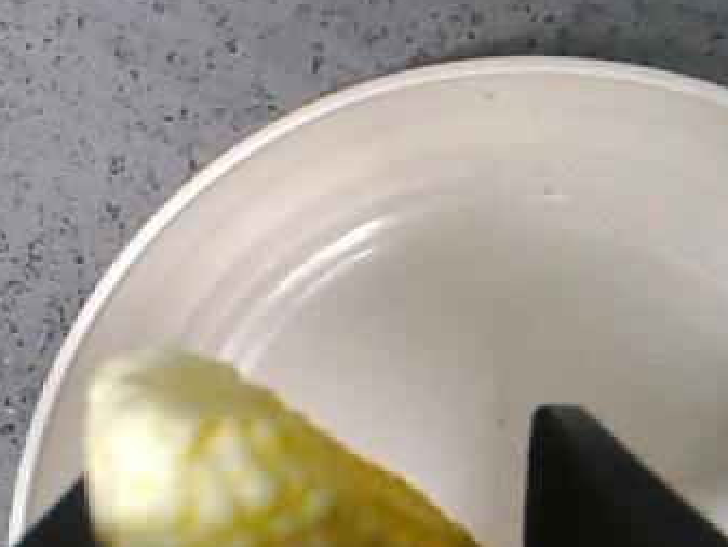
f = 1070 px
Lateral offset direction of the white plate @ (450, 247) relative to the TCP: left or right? right
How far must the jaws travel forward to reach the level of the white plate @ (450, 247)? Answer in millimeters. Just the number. 99
